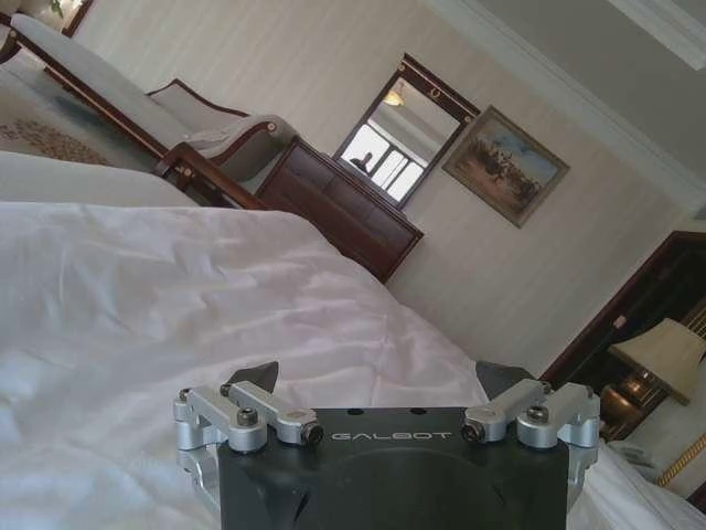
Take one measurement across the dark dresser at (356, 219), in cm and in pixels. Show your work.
Actual size ≈ 112.6 cm
Opposite edges: (275, 165), (406, 253)
Apparent size = √((406 - 275)² + (253 - 165)²) = 158 px
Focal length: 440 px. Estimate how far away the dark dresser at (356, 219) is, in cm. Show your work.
Depth = focal length × actual size / apparent size = 440 × 112.6 / 158 = 313.6 cm
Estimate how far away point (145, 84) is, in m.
3.548
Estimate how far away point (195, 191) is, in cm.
304.2
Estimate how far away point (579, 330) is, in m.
3.568
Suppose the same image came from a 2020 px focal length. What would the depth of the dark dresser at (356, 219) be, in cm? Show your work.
Depth = focal length × actual size / apparent size = 2020 × 112.6 / 158 = 1439.6 cm
